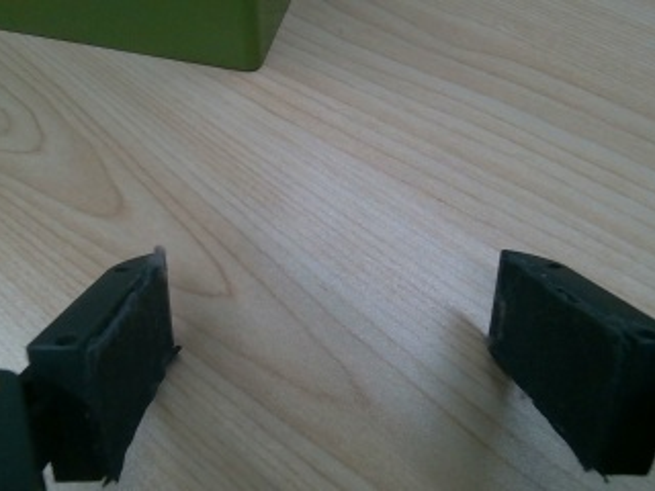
[request] Depth to the green box at <168, 31>, please. (in centimeters) Return JSON.
[reply] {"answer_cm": 17.3}
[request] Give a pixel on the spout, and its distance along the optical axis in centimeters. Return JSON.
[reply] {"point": null, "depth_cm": null}
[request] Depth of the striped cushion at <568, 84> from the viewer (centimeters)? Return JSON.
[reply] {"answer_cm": null}
